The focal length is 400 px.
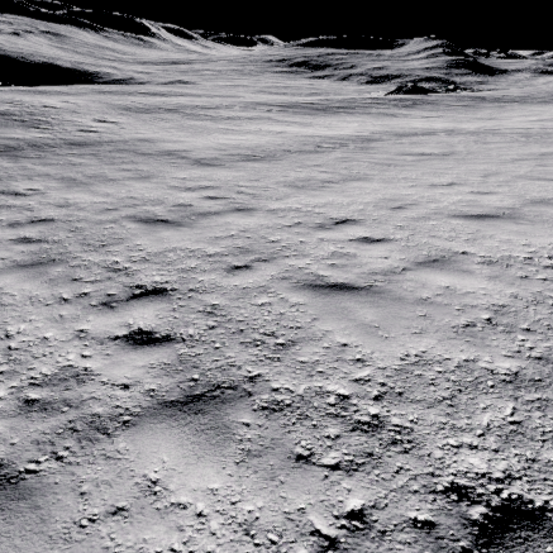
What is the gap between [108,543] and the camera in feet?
7.05

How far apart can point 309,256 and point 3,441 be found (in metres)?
4.51

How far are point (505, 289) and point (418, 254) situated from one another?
4.30ft

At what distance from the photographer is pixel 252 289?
5146 millimetres

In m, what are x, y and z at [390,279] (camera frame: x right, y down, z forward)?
(1.43, 0.05, 5.43)

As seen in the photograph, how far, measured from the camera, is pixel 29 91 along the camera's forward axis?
192 ft

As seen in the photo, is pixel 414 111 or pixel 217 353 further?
pixel 414 111

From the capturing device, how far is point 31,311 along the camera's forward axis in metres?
4.56

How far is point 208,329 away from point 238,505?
6.89 feet

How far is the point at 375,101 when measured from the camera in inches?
1554

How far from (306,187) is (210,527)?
8945mm

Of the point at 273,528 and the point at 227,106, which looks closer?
the point at 273,528

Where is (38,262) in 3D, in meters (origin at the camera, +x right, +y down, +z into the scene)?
(-3.70, -0.22, 5.94)

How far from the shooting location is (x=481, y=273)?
558 centimetres

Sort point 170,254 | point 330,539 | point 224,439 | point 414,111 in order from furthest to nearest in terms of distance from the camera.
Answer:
point 414,111
point 170,254
point 224,439
point 330,539

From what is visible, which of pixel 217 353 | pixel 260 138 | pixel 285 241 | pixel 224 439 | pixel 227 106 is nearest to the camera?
pixel 224 439

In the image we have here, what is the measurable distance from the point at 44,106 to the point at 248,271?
24.1 metres

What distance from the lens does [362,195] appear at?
376 inches

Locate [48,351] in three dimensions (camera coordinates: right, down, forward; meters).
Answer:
(-2.33, 0.76, 3.85)

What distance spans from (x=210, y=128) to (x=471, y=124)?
1572cm

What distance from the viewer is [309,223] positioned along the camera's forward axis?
7672 mm

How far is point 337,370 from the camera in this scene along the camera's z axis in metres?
3.70
